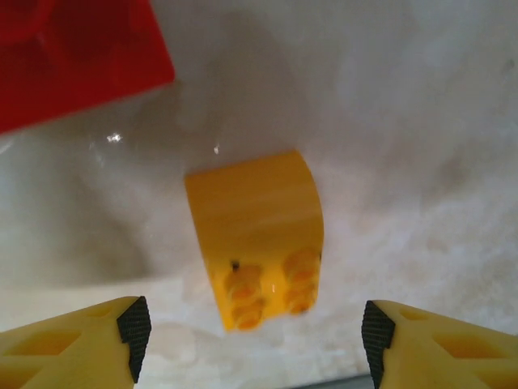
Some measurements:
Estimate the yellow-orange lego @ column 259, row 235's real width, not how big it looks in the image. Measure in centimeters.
roughly 3.1 cm
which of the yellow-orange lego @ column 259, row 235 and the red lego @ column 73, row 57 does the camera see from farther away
That's the yellow-orange lego.
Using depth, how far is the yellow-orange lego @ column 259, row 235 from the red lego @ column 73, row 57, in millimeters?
Straight line: 53 mm.
